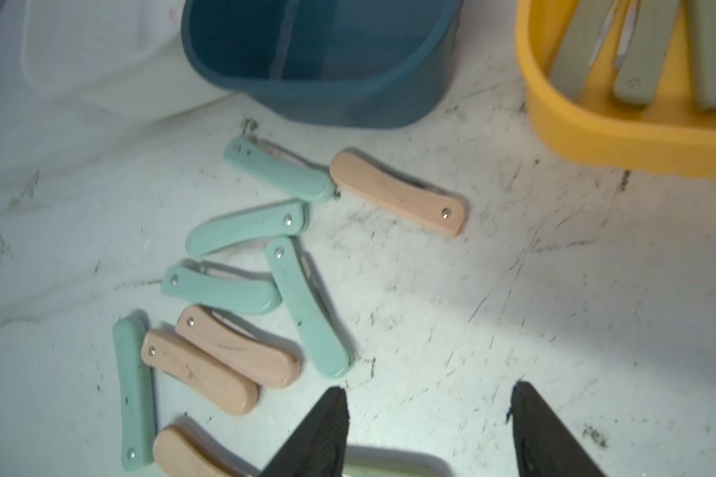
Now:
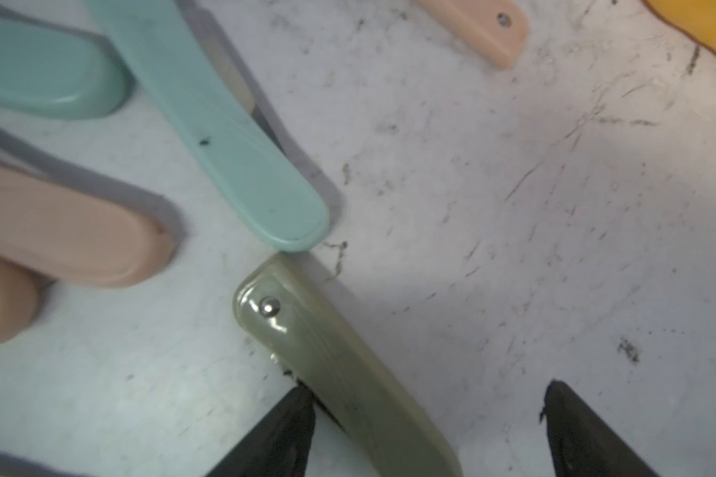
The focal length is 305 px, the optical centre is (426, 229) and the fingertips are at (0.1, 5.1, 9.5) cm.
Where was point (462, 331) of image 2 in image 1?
[448, 414]
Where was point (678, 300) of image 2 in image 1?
[645, 391]
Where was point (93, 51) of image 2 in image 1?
[269, 287]
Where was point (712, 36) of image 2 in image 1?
[630, 162]
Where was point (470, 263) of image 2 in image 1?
[448, 367]
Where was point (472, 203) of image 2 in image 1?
[446, 326]
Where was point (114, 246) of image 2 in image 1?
[278, 370]
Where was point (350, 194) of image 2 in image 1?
[374, 330]
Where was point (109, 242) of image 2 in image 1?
[277, 368]
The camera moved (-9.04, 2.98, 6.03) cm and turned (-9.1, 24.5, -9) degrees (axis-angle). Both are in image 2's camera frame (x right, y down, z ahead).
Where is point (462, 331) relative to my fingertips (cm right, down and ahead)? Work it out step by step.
Same point in image 1: (448, 414)
Lens distortion: small
Without the rotation = (448, 414) rotated by (9.1, -24.5, 9) degrees = (290, 355)
Parallax in x = 290 - 462 = -172 px
Pixels from centre = 290 - 426 = -136 px
Depth = (focal length · move right - pixels from centre · move ahead) / parallax = (305 · (-9.04) - (-136) · 6.03) / (-172) = (-2757.2 - (-820.08)) / (-172) = -1937.12 / (-172) = 11.3 cm
Right of the camera ≈ 1.3 cm
Down from the camera ≈ 3.5 cm
Offset = (right, down, depth) - fingertips = (1.3, 3.5, 11.3) - (0.1, 5.1, 9.5) = (1.2, -1.6, 1.8) cm
If I closed now, would that point be between the fingertips? no
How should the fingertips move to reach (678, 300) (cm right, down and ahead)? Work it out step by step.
Same point in image 1: (645, 391)
Lens distortion: small
Without the rotation = (645, 391) rotated by (9.1, -24.5, 9) degrees = (462, 329)
Parallax in x = 462 - 678 = -216 px
Pixels from centre = 462 - 426 = 36 px
Depth = (focal length · move right - pixels from centre · move ahead) / parallax = (305 · (-9.04) - 36 · 6.03) / (-216) = (-2757.2 - 217.08) / (-216) = -2974.28 / (-216) = 13.8 cm
Right of the camera ≈ 11.4 cm
Down from the camera ≈ 3.0 cm
Offset = (right, down, depth) - fingertips = (11.4, 3.0, 13.8) - (0.1, 5.1, 9.5) = (11.3, -2.1, 4.3) cm
If I closed now, would that point be between the fingertips? no
